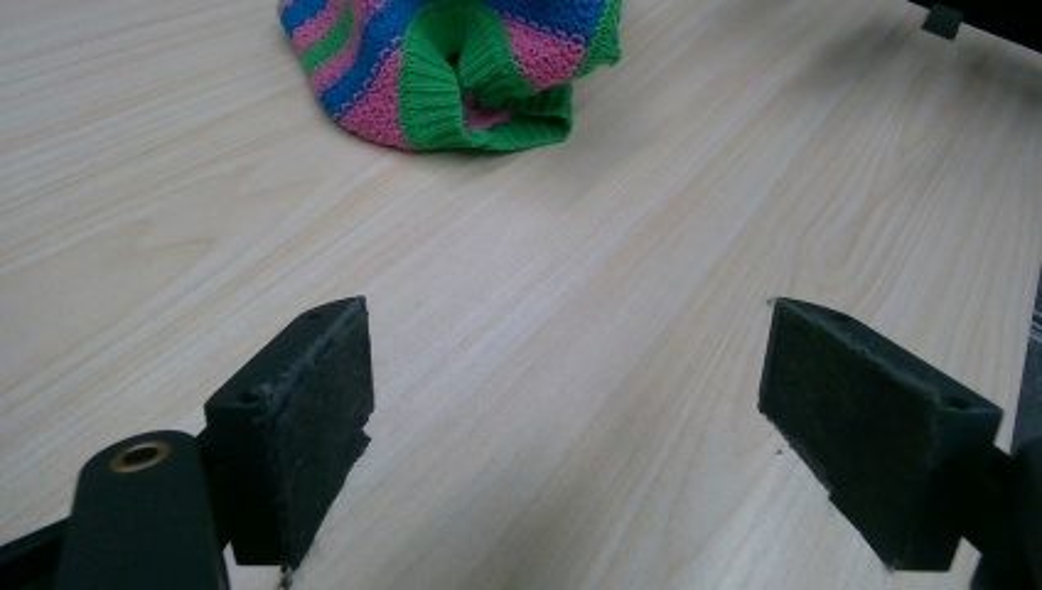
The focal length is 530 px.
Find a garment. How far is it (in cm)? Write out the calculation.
Position in the image: (455, 67)
Edges: (305, 76), (586, 76)
Apparent size = 586 − 305 = 281 px
Physical size ≈ 11.5 cm
Distance from the camera = focal length × physical size / apparent size = 530 × 11.5 / 281 = 21.7 cm
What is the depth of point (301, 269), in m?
0.17
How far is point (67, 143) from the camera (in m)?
0.19
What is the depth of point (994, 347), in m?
0.19
